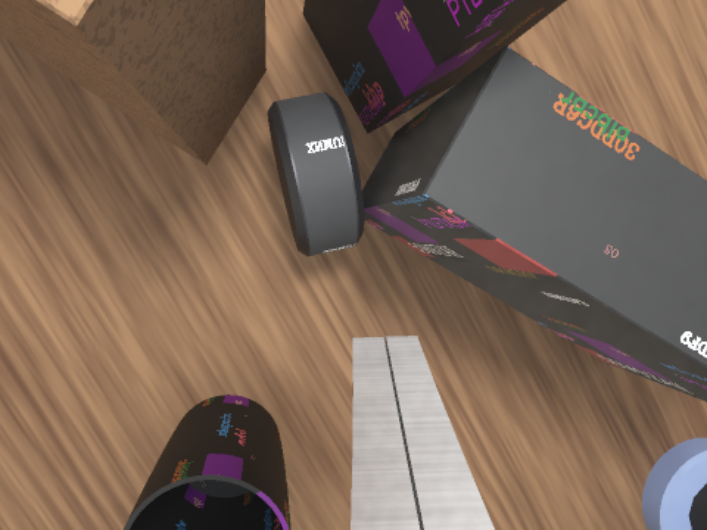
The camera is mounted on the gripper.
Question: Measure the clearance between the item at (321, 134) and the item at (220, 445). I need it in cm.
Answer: About 9.8 centimetres

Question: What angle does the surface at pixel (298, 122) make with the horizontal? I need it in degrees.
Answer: About 34°

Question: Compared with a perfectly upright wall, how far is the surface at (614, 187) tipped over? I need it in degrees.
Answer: About 90°

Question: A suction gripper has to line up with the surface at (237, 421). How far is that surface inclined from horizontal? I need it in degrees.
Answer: About 89°

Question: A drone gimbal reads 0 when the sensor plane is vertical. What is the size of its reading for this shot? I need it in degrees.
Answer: About 80°

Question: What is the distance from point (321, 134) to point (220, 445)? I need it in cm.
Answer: About 15.6 centimetres

